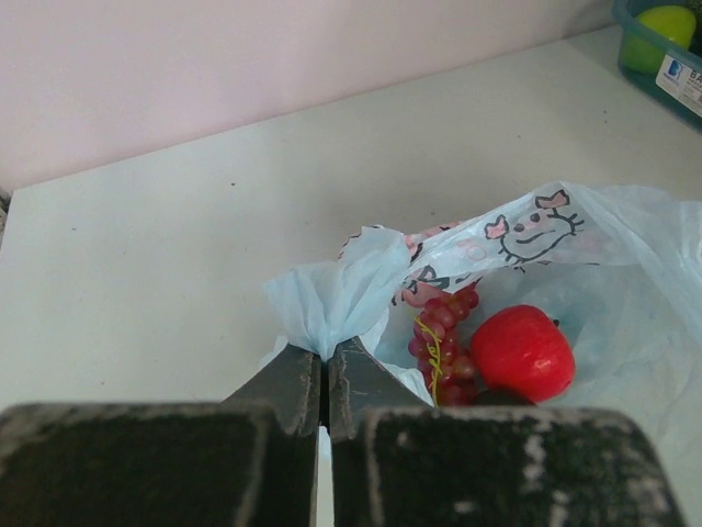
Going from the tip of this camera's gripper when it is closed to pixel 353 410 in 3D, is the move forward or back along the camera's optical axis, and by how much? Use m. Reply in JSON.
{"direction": "back", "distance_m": 0.074}

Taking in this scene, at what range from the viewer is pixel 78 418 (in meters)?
0.03

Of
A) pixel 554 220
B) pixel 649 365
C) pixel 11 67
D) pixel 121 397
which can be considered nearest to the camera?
pixel 554 220

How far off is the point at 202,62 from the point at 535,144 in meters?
0.42

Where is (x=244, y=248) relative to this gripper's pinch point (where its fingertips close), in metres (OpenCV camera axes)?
(-0.116, -0.036, 0.387)

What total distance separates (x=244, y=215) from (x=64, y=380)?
0.26 m

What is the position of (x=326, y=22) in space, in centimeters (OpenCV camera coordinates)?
(-3.2, -30.2, 58.9)

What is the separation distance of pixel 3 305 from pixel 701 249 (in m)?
0.65

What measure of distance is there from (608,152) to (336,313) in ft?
1.83

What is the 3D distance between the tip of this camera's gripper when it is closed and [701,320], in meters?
0.20

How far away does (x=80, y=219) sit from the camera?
59.1cm

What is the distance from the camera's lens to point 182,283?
1.695ft

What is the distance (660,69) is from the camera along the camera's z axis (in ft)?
1.85

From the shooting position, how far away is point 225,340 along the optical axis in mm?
470

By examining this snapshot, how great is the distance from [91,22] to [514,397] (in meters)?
0.58

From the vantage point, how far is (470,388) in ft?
1.23

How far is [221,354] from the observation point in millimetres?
462

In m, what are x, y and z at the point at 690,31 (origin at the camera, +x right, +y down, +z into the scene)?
(0.408, -0.280, 0.579)

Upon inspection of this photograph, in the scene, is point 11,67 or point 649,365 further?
point 11,67

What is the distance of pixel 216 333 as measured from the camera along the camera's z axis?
477 millimetres

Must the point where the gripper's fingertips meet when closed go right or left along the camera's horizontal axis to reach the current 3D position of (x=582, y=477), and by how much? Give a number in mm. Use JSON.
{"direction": "right", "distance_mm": 23}

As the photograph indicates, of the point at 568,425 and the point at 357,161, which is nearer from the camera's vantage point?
the point at 568,425

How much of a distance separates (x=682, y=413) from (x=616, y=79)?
45.0cm

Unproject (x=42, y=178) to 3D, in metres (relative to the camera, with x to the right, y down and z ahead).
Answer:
(-0.434, -0.119, 0.641)

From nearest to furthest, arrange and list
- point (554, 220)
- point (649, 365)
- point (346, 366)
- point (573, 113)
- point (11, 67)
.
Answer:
point (346, 366), point (554, 220), point (649, 365), point (11, 67), point (573, 113)

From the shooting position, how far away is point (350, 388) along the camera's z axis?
0.09 m

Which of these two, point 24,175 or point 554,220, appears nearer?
point 554,220
